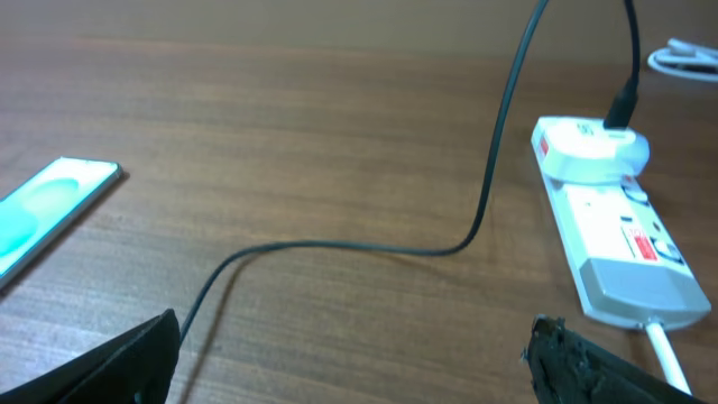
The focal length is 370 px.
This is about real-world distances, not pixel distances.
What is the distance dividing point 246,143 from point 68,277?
0.18 m

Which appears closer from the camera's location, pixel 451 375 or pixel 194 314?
pixel 451 375

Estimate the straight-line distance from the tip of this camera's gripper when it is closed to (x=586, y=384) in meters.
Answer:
0.05

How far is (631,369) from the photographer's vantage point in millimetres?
66

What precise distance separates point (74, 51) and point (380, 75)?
46.9 centimetres

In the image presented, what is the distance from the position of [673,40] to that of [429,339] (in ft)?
1.77

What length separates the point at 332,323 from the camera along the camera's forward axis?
0.22 metres

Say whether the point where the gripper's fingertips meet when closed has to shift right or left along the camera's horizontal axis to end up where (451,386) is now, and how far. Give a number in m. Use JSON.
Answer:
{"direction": "right", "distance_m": 0.051}

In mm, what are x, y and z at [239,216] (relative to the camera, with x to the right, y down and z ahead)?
(-91, 12, 285)

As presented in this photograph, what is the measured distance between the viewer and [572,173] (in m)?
0.26

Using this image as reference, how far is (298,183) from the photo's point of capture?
314 mm

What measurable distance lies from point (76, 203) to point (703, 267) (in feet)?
1.51

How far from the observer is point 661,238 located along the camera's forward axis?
23.7 centimetres

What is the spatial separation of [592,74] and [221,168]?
1.560 ft

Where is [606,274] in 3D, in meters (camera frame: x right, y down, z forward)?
(0.151, 0.044, 0.217)

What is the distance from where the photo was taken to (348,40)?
1.764 ft

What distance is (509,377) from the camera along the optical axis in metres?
0.20

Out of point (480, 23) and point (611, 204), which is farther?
point (480, 23)

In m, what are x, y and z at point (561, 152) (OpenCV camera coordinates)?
(0.150, -0.036, 0.264)

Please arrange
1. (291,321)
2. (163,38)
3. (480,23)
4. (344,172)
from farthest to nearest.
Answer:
(163,38), (480,23), (344,172), (291,321)

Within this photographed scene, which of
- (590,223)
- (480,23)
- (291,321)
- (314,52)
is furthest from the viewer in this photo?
(314,52)

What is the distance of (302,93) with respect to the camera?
1.434 ft

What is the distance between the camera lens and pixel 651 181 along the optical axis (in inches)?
12.39

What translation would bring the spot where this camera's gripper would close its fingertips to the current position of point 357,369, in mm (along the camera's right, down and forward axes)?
(1, 58, 104)

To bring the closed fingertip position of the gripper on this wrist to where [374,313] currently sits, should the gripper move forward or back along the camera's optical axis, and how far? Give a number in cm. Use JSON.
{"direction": "forward", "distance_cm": 12.9}

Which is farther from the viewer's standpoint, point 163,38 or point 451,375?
point 163,38

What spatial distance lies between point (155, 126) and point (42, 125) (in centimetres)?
12.4
